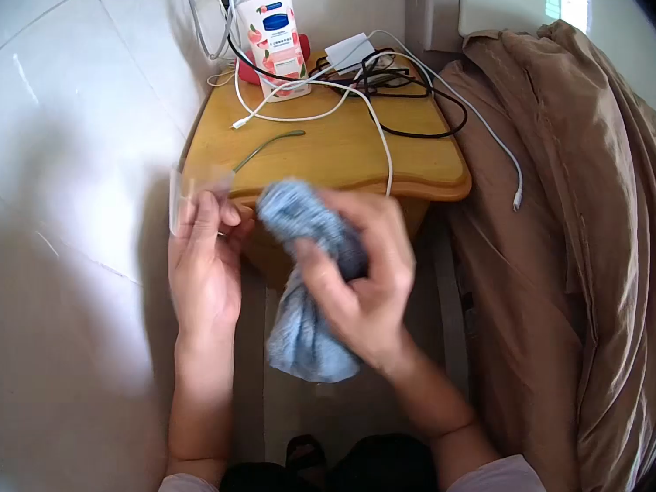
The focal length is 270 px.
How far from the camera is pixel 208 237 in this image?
212 millimetres

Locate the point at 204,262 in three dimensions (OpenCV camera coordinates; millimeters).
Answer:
(-100, 13, 201)

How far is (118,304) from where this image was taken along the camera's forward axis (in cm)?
21.0

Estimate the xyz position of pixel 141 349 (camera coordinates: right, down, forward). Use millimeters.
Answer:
(-212, 119, 237)

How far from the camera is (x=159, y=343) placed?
25.8cm

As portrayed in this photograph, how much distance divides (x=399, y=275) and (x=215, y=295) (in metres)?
0.147

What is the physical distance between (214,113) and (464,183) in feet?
1.295

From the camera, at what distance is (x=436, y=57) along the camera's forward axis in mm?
372

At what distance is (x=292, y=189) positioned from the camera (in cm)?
17.9

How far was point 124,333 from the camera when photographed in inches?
8.38

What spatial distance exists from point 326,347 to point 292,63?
360 mm

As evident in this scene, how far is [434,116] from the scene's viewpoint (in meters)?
0.335

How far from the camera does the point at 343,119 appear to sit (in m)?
0.338

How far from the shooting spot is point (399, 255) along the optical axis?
0.187 m

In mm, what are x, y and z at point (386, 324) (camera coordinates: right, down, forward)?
(45, 60, 196)

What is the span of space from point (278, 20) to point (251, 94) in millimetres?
192

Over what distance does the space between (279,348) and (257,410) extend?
542 mm
